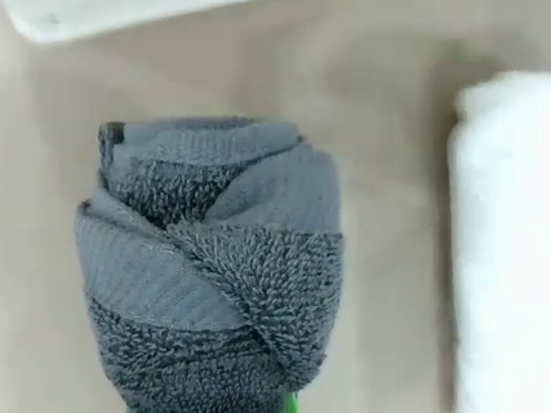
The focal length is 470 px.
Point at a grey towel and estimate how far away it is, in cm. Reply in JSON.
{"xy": [210, 239], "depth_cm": 9.6}
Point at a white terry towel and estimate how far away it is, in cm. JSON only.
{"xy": [537, 136], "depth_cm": 13.9}
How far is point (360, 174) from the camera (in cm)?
20.4
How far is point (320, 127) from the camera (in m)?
0.195
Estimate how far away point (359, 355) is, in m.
0.236
